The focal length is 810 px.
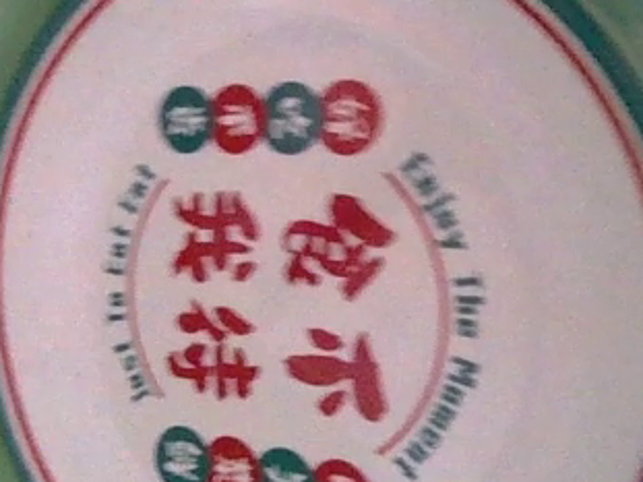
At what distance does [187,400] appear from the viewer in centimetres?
20.6

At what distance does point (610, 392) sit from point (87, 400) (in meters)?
0.13

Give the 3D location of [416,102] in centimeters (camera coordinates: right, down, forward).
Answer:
(1.9, -2.8, 16.3)

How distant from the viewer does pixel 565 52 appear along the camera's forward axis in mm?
140

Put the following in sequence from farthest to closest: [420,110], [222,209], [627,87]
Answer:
1. [222,209]
2. [420,110]
3. [627,87]

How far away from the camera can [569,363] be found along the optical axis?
0.497 feet

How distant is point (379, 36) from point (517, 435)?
0.08 meters

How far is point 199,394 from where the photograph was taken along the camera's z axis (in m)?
0.20

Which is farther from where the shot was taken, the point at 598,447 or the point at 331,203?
the point at 331,203

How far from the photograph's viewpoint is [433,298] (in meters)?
0.17

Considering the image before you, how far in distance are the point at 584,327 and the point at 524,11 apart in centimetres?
5.8

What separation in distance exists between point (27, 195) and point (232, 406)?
7.9cm

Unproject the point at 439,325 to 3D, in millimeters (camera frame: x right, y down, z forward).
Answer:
(24, 17, 171)

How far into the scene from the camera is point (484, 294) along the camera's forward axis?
163mm

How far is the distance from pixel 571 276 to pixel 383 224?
0.04 meters

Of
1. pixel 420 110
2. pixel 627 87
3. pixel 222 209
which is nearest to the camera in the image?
pixel 627 87

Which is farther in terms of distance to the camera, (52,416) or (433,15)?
(52,416)

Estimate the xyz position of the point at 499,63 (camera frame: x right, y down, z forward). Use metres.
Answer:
(0.033, -0.033, 0.149)

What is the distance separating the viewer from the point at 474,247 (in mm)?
163

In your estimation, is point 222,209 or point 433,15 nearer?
point 433,15

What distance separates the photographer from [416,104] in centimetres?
16.3

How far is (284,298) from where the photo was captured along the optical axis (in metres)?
0.19

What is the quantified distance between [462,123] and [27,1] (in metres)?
0.11
